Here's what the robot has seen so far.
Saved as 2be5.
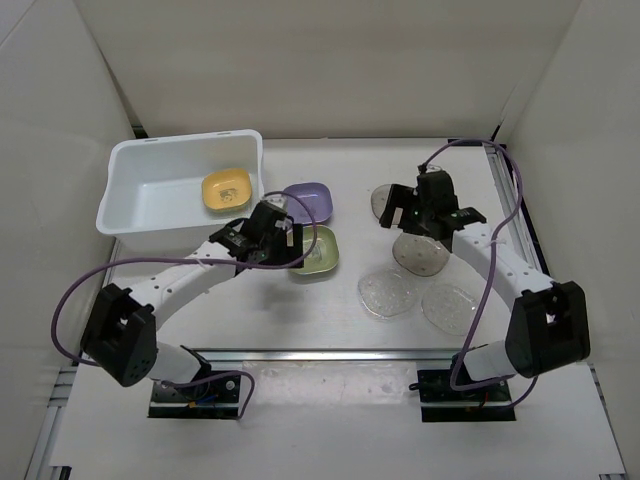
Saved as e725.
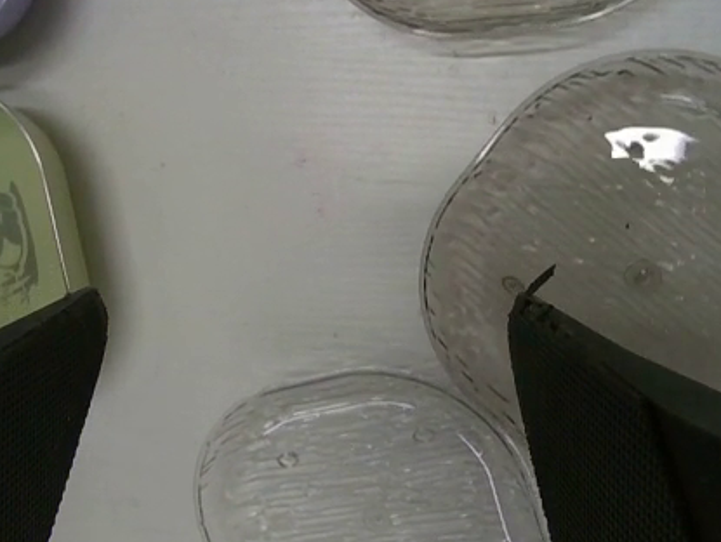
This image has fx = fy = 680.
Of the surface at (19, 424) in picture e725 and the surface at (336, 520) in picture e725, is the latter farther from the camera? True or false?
True
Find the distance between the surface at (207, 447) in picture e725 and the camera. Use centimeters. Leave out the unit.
31.3
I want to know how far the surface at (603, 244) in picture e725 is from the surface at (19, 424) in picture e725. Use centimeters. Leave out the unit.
20.3
